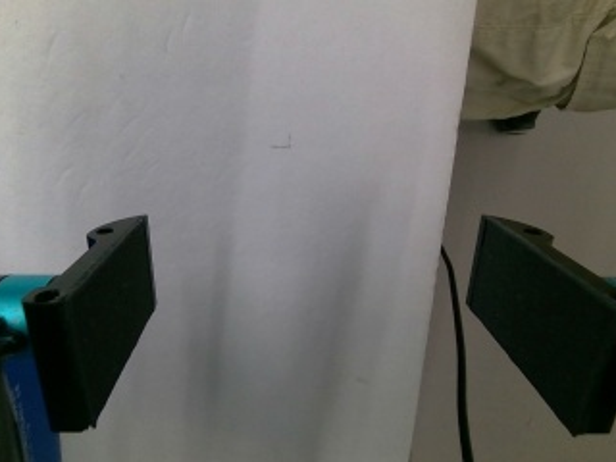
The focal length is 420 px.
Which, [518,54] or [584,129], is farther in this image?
[584,129]

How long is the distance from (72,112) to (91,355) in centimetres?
10.3

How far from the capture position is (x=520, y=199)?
0.805 m

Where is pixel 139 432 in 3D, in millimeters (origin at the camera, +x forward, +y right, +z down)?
(168, -70, 84)

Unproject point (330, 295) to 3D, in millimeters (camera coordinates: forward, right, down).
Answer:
(163, 8, 25)

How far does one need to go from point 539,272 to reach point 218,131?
4.20 inches

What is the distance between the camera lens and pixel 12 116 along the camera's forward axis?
0.448 feet

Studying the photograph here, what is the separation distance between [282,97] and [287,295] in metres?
0.073

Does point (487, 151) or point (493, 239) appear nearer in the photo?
point (493, 239)

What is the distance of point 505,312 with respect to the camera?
0.097m

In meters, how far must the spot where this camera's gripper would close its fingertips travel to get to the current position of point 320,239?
0.044

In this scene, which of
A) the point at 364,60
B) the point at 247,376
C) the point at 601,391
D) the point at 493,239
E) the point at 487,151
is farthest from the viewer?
the point at 487,151

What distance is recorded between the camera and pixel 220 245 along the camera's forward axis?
0.506ft

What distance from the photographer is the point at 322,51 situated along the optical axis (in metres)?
0.143

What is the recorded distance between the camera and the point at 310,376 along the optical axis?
170 mm

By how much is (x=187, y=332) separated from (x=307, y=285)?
5.0cm

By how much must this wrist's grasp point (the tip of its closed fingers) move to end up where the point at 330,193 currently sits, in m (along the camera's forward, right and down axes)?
(0.040, 0.007, -0.021)

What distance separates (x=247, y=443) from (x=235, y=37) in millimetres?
159

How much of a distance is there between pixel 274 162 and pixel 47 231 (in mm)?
88

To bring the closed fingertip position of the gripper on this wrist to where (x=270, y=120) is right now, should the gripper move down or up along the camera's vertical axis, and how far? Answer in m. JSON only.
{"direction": "up", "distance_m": 0.046}

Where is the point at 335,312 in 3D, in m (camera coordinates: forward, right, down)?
(0.165, 0.010, 0.032)

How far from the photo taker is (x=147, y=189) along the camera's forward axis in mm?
147

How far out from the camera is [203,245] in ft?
0.503

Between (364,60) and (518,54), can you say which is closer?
(364,60)

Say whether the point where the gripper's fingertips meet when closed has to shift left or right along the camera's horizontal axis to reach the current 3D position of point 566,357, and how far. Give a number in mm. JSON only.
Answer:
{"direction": "right", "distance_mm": 46}

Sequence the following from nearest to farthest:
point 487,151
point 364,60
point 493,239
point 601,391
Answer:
point 601,391, point 493,239, point 364,60, point 487,151

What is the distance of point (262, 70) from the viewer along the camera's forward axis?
0.142 m
